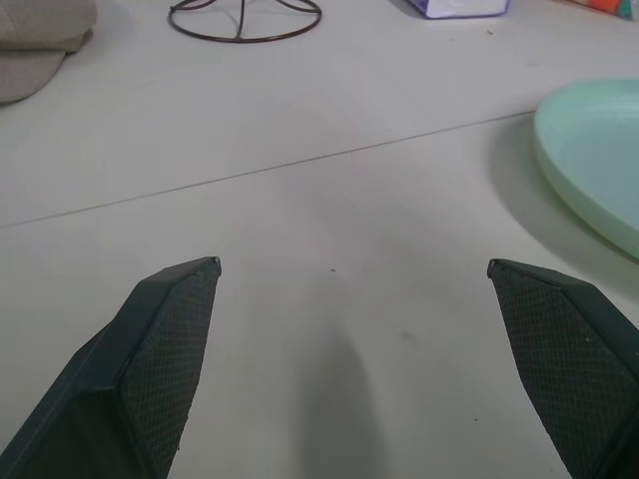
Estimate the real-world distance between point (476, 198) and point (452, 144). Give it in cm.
about 5.3 cm

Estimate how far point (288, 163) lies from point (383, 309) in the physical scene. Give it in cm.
about 11.3 cm

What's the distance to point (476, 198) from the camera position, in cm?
about 21.3 cm

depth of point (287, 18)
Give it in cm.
about 40.3 cm

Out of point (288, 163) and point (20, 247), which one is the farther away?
point (288, 163)

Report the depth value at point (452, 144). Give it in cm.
about 24.9 cm

